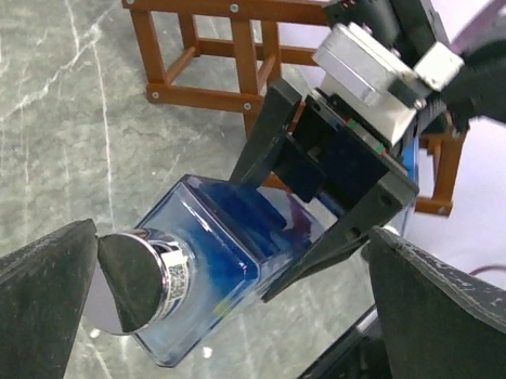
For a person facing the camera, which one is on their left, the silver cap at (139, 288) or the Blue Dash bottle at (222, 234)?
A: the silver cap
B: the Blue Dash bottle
B
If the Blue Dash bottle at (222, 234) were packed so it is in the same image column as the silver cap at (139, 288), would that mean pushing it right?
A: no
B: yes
A
